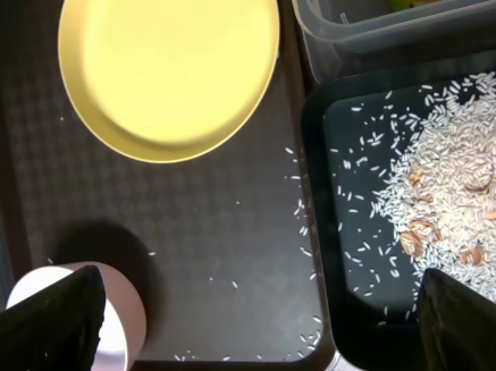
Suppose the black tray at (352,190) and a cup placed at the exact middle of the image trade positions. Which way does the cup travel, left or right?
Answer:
Right.
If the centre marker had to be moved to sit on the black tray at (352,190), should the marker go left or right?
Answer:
Right.
